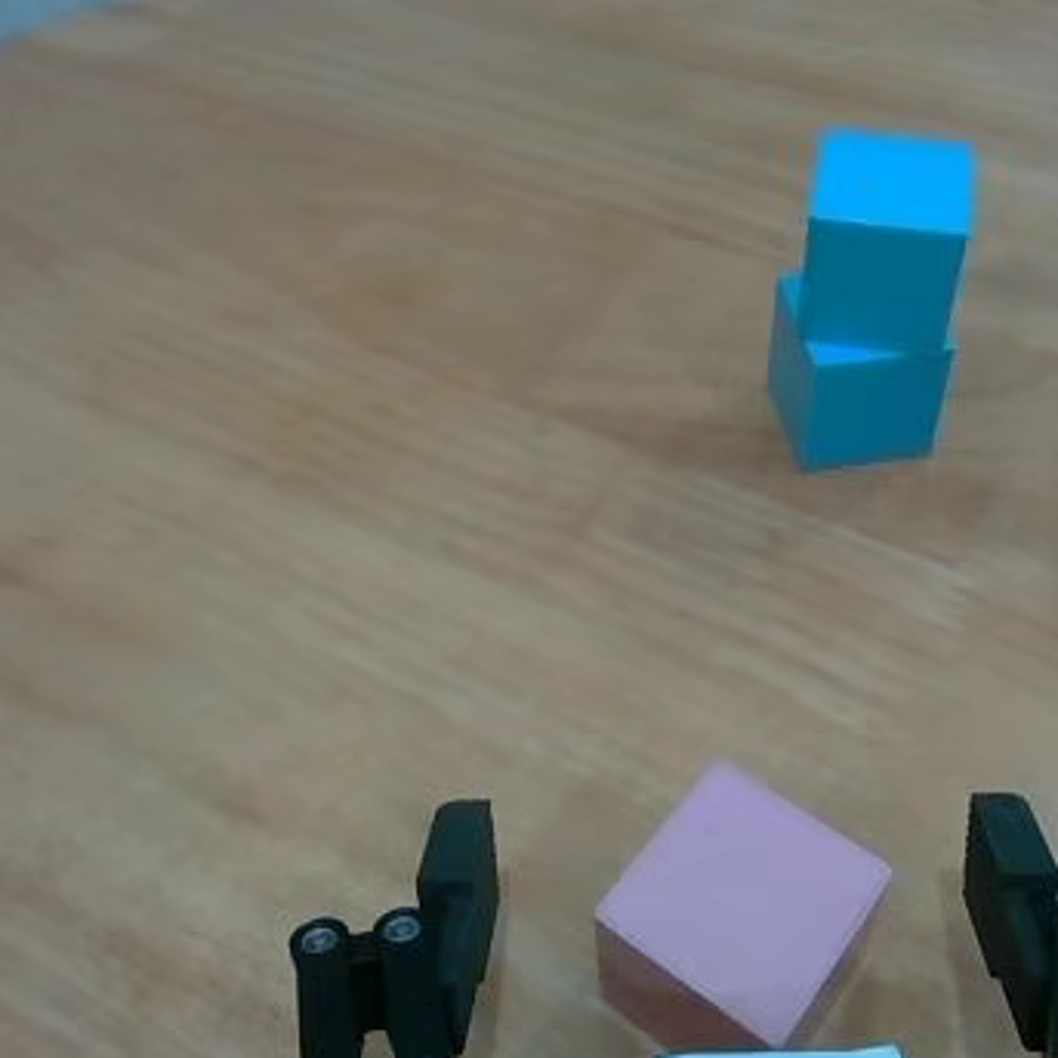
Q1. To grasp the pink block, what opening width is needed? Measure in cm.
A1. 3.1 cm.

